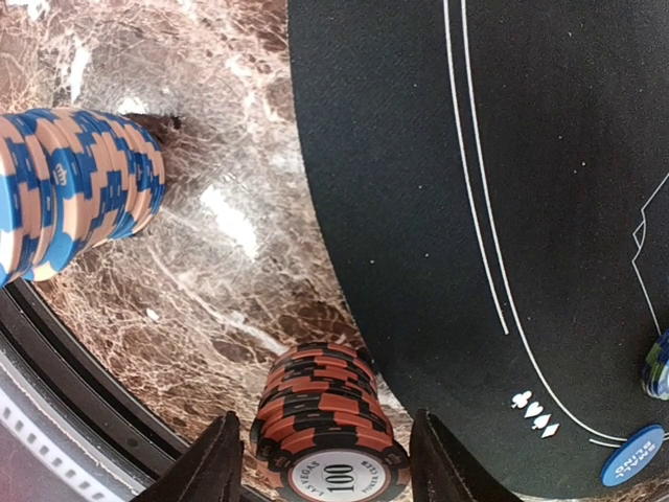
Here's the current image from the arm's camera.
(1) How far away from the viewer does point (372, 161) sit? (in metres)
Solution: About 0.097m from the camera.
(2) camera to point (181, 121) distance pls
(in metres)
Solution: Roughly 0.097m.
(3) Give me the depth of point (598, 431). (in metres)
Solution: Looks like 0.128m.
